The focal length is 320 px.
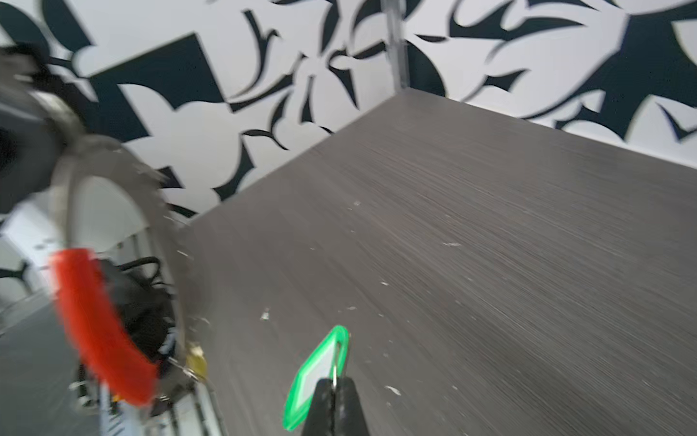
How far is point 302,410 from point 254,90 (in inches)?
27.03

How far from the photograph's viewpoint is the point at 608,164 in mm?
523

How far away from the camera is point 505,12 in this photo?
2.058 feet

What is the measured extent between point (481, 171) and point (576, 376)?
32.6 cm

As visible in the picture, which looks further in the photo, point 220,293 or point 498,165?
point 498,165

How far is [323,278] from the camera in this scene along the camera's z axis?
0.485 m

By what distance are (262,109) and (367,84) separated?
30.3cm

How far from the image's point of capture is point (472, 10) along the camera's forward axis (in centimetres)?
67.8

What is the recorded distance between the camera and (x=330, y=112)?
0.848 metres

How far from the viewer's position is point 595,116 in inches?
23.54

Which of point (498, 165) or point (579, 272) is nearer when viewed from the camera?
point (579, 272)

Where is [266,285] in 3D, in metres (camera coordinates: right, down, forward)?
(-0.129, 0.098, 0.498)

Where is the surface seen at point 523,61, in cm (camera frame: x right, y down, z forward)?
(34.5, -29.0, 64.8)

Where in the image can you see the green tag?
(316, 377)

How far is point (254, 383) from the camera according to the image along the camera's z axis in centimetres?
39.8

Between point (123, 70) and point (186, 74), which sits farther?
point (186, 74)

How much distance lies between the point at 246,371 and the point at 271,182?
38.4cm

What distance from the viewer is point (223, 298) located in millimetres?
500
